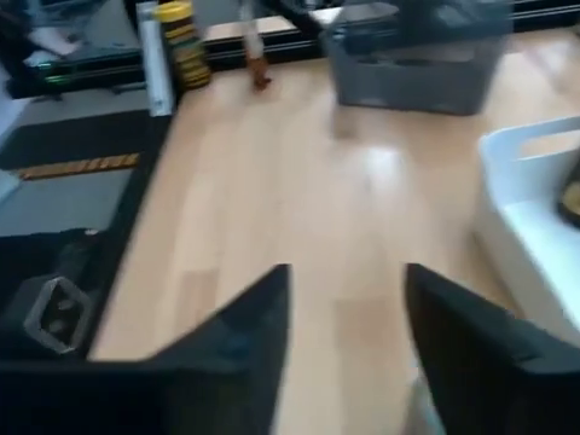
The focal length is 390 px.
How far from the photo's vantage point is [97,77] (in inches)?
24.31

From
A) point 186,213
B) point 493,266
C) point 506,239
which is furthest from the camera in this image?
point 186,213

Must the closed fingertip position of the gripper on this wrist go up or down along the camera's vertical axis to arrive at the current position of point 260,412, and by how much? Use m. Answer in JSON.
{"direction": "down", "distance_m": 0.018}

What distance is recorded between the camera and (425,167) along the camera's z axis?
0.387 meters

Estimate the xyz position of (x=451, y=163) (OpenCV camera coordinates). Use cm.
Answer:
(16.3, -5.4, 38.6)

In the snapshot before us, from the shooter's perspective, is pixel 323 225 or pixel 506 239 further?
pixel 323 225

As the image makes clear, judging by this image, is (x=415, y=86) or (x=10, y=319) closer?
(x=10, y=319)

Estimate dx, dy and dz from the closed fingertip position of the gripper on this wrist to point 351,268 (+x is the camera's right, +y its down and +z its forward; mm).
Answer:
(35, 25, 213)

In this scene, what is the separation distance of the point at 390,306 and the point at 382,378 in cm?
5.5

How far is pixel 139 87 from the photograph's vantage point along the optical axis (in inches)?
24.49

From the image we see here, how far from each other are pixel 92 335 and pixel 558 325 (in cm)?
33.1

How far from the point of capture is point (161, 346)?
30.4cm

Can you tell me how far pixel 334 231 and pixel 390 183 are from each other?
8.1cm

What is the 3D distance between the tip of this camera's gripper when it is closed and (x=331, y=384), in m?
0.181

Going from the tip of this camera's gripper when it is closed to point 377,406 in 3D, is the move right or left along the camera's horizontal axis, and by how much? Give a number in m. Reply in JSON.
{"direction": "right", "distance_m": 0.040}

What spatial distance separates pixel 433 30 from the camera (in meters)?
0.546

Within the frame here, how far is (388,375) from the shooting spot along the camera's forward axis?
0.259 metres

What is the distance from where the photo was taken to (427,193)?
1.191 feet

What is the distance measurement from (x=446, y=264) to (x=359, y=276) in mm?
71

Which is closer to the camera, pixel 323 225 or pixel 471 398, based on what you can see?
pixel 471 398

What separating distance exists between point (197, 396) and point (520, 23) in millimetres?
676

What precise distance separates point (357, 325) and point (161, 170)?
0.957ft

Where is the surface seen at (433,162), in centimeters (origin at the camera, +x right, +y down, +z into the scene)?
(14.6, -5.6, 39.1)

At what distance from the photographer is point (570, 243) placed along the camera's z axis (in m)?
0.298

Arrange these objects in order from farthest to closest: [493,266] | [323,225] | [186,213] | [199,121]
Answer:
[199,121] > [186,213] > [323,225] > [493,266]

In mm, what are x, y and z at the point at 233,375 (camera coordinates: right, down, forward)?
(-8, 22, 56)

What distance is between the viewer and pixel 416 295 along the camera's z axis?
98 millimetres
